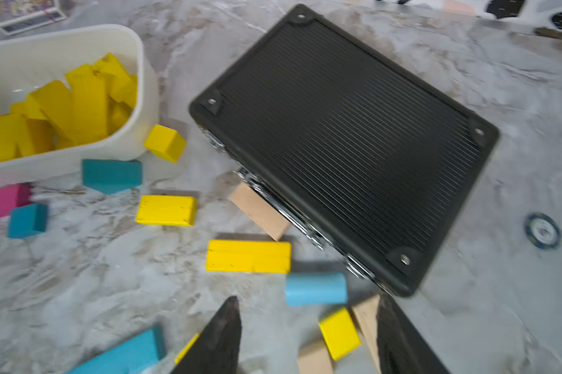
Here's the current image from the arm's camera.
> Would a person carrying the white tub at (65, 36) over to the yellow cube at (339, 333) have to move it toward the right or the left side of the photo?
right
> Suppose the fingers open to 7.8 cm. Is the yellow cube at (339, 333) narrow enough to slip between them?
yes
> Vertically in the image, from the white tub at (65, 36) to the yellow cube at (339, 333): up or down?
down
